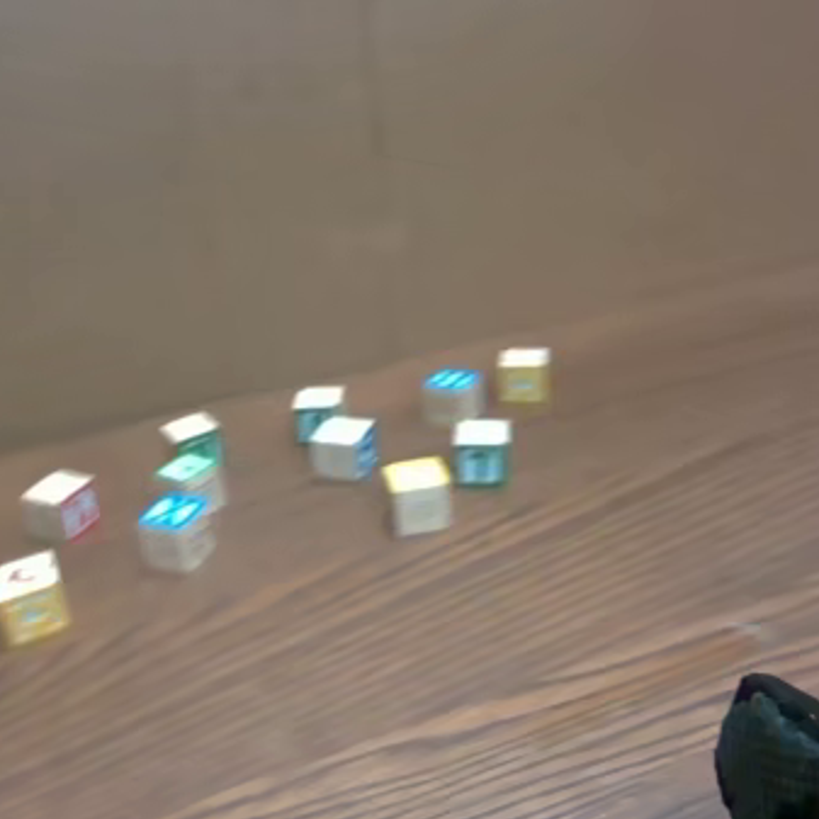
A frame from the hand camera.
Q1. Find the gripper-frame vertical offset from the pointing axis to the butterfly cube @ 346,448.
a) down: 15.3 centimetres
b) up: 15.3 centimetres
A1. a) down: 15.3 centimetres

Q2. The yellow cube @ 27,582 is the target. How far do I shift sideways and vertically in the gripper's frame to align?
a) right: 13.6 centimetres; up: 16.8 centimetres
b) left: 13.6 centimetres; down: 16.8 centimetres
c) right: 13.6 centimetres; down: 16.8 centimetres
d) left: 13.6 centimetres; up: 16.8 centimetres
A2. b) left: 13.6 centimetres; down: 16.8 centimetres

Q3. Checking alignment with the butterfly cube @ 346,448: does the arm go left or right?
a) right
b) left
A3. a) right

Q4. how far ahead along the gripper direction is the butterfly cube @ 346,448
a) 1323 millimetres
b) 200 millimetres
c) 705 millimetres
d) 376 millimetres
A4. d) 376 millimetres

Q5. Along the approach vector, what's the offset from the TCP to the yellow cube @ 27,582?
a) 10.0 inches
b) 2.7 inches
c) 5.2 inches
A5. a) 10.0 inches

